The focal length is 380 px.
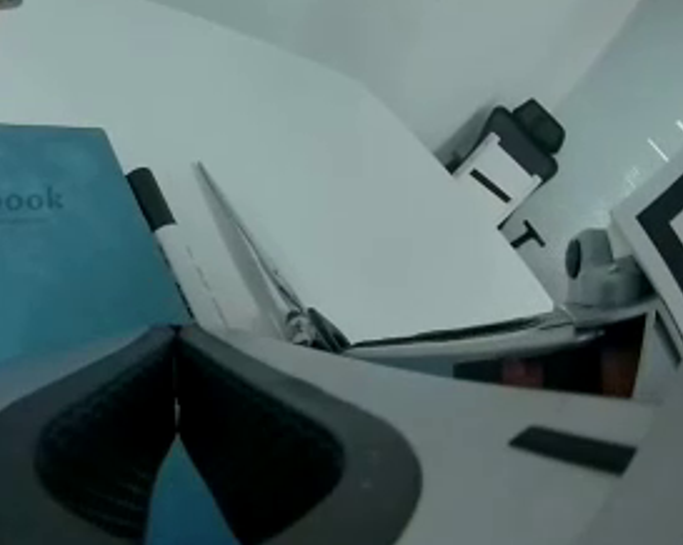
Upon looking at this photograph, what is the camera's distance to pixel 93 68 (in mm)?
207

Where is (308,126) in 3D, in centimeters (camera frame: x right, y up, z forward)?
(-3.0, 16.6, 42.6)

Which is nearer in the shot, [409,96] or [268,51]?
[268,51]

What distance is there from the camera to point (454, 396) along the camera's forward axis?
87 millimetres

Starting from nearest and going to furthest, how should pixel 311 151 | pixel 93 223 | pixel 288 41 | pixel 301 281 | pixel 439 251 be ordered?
1. pixel 93 223
2. pixel 301 281
3. pixel 311 151
4. pixel 439 251
5. pixel 288 41

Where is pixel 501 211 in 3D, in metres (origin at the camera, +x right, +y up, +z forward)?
(0.581, 0.191, 1.451)

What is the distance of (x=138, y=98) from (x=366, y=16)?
0.940m

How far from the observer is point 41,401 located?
6.0 cm

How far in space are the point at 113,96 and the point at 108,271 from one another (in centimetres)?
15.5

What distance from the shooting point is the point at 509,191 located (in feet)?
4.580

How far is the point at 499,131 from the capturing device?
2.268 meters

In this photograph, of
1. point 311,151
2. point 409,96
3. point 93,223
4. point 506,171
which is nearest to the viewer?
point 93,223

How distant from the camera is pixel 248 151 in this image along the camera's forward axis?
0.976 ft

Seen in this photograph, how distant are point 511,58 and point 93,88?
2249mm

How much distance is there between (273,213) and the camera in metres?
0.273

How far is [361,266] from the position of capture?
0.322 metres

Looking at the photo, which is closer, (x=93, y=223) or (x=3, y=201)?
(x=3, y=201)

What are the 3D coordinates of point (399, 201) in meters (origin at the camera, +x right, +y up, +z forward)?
(0.070, 0.082, 0.477)

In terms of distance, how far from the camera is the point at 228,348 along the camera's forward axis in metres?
0.101

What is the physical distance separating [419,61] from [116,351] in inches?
59.14

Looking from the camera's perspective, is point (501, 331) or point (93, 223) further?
point (501, 331)

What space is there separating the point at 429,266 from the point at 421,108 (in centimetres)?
146.5

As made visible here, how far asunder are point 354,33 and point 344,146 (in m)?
0.714
